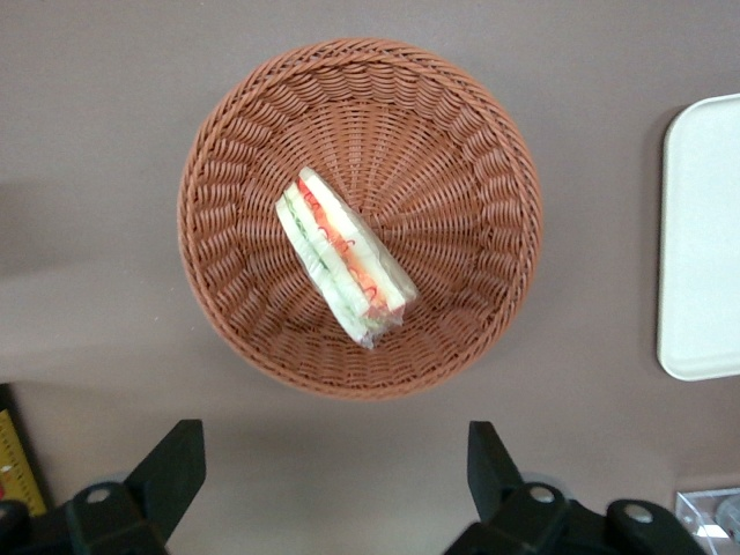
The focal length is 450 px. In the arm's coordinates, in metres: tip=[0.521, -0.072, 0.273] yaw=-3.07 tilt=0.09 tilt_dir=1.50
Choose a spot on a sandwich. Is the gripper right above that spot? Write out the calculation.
Sandwich: at (345, 258)
Where the gripper would land: (356, 303)
Offset right in the picture ≈ -0.009 m
Offset up in the picture ≈ 0.027 m
Picture right, in the arm's axes = (cos(yaw), sin(yaw)) = (cos(-3.07), sin(-3.07)) = (-0.997, -0.072)
Picture up, in the arm's axes = (-sin(yaw), cos(yaw)) = (0.072, -0.997)
Move = offset right × picture right + offset up × picture up = -0.009 × (-0.997, -0.072) + 0.027 × (0.072, -0.997) = (0.011, -0.026) m
Goal = tip + move = (0.521, -0.072) + (0.011, -0.026) = (0.532, -0.098) m
Distance to move = √(0.011² + (-0.026)²) = 0.028 m
Lined up (within 0.02 m)? 0.028 ≥ 0.02, so no
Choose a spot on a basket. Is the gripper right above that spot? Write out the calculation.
Basket: at (463, 174)
Where the gripper would land: (356, 303)
Offset right in the picture ≈ 0.089 m
Offset up in the picture ≈ 0.084 m
Picture right, in the arm's axes = (cos(yaw), sin(yaw)) = (cos(-3.07), sin(-3.07)) = (-0.997, -0.072)
Picture up, in the arm's axes = (-sin(yaw), cos(yaw)) = (0.072, -0.997)
Move = offset right × picture right + offset up × picture up = 0.089 × (-0.997, -0.072) + 0.084 × (0.072, -0.997) = (-0.083, -0.090) m
Goal = tip + move = (0.521, -0.072) + (-0.083, -0.090) = (0.438, -0.162) m
Distance to move = √((-0.083)² + (-0.090)²) = 0.122 m
Lined up (within 0.02 m)? 0.122 ≥ 0.02, so no
